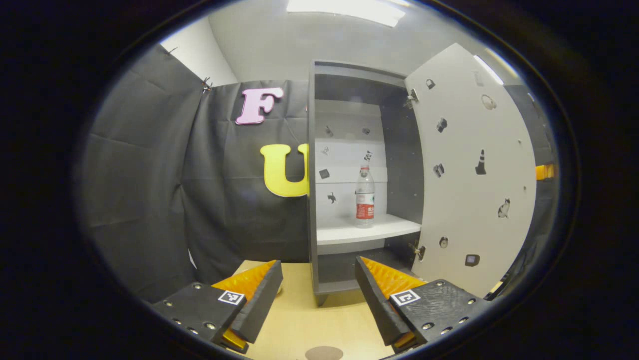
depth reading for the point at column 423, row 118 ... 40.9 centimetres.
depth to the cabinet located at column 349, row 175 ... 71.4 centimetres.
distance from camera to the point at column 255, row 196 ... 76.9 centimetres.
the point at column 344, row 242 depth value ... 40.8 centimetres.
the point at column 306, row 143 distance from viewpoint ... 84.9 centimetres.
